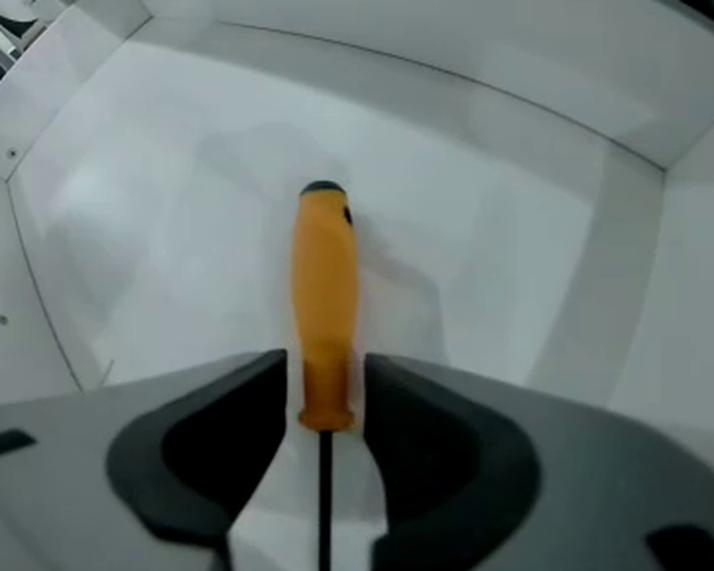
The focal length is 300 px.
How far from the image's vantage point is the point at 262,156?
15.7 cm

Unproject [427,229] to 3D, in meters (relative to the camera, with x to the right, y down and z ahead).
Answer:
(0.033, -0.025, 0.135)

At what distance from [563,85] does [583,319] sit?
0.113 metres

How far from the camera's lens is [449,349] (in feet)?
0.409

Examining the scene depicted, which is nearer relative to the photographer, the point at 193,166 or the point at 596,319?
the point at 596,319

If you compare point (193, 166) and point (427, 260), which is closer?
point (427, 260)

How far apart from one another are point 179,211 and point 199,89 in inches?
4.42

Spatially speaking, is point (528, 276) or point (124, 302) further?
point (124, 302)

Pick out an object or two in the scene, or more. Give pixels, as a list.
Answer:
- screwdriver [323,302]

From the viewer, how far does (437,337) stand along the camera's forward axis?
12.6cm

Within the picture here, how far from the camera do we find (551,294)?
122 mm

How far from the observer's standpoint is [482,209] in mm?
133

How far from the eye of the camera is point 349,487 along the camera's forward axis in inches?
4.67

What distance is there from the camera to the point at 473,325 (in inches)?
4.92

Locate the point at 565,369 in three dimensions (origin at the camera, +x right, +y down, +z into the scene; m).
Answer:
(0.087, 0.038, 0.115)

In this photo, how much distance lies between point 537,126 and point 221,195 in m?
0.183

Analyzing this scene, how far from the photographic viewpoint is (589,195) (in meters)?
0.125

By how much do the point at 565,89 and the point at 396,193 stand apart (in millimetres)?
105
